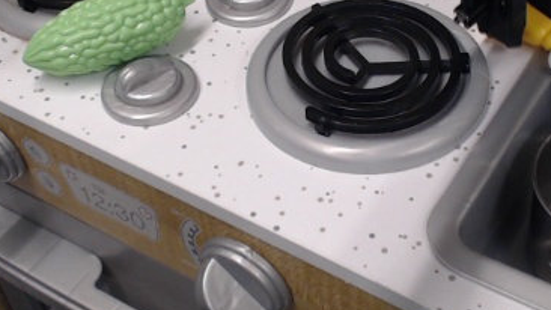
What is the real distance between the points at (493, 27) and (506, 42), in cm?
1.4
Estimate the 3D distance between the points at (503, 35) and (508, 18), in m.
0.027
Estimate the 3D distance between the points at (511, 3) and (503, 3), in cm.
0.4
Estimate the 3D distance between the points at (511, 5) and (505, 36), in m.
0.028
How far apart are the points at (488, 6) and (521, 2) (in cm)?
1.9
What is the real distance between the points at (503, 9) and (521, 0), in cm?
1.2
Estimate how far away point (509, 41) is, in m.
0.505
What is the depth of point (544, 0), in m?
0.530
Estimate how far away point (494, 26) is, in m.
0.513
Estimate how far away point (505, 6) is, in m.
0.480
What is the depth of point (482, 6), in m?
0.476
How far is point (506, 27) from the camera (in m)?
0.494
